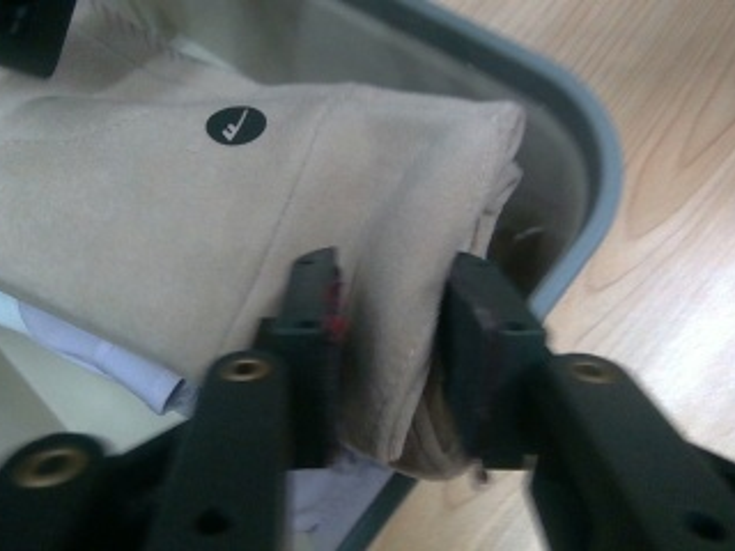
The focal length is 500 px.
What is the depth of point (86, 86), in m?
0.136
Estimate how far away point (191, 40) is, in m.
0.257
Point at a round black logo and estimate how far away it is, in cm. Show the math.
Location: (235, 125)
Edge pixels: (207, 125), (265, 125)
Apparent size = 265 - 207 = 58 px
Physical size ≈ 1.4 cm
Depth = focal length · physical size / apparent size = 500 · 1.4 / 58 = 12.1 cm
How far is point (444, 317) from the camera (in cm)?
9.2
